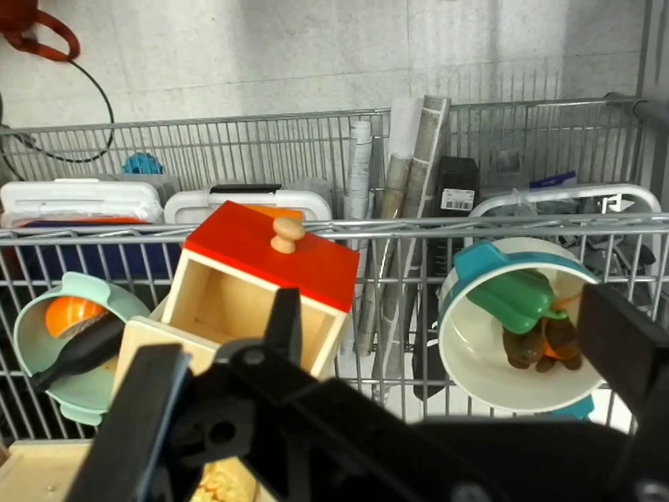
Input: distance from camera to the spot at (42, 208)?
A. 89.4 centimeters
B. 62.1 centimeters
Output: A
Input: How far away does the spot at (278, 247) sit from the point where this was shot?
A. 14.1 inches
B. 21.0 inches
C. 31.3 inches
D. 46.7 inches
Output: A
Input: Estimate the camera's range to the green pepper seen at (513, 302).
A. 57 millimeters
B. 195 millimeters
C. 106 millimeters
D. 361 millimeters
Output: D
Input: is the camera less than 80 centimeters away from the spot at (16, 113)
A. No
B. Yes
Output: A
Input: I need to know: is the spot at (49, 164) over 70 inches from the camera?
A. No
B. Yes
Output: A
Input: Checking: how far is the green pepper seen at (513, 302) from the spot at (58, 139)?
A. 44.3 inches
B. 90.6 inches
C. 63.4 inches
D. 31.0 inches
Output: A
